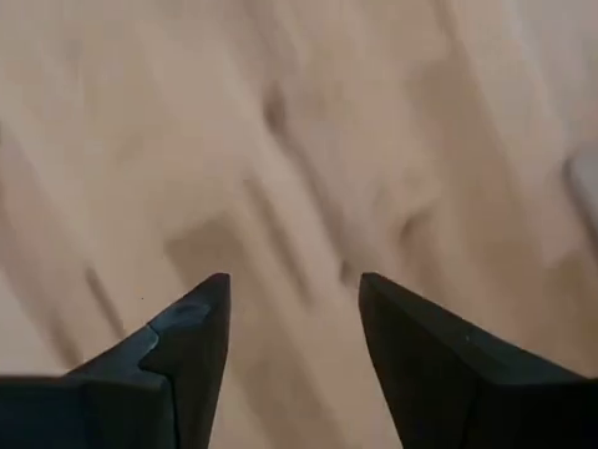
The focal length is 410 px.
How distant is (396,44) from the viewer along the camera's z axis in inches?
9.95

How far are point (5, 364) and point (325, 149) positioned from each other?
0.738 ft

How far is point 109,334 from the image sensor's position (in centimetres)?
22.6

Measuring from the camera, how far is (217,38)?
0.745 ft

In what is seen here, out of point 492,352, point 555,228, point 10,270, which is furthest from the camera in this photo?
point 555,228

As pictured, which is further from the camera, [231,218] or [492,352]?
[231,218]

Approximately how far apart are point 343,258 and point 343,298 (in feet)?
0.083

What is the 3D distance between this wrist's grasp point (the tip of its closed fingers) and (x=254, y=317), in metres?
0.143

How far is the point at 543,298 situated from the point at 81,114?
1.065 feet

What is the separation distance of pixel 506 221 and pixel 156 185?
0.229 m

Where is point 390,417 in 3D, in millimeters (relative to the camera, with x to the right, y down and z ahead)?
(60, 128, 273)

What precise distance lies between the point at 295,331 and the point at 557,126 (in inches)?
8.71

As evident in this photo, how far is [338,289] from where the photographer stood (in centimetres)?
25.7

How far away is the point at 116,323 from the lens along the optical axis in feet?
0.743

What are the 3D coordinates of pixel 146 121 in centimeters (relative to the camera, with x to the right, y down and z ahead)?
(-8.7, -5.9, 22.2)

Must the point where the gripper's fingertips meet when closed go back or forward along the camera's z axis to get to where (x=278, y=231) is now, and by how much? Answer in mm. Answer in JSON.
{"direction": "forward", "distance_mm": 135}

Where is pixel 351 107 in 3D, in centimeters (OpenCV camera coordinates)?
(3.1, -7.1, 24.9)

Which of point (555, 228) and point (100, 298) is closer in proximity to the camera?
point (100, 298)

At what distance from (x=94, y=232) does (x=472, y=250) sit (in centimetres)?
23.9

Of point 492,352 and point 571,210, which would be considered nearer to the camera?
point 492,352

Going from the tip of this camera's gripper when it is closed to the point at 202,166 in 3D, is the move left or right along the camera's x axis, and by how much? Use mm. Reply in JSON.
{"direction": "left", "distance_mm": 57}

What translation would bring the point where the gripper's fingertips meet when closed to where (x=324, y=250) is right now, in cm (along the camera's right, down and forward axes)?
(1.5, -0.2, 14.3)

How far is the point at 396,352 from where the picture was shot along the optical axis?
88 millimetres

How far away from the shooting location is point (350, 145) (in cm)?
25.1

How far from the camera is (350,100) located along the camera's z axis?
249mm

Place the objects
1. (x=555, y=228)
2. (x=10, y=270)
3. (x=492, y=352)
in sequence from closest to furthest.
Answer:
(x=492, y=352)
(x=10, y=270)
(x=555, y=228)

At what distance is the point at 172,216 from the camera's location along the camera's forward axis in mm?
229
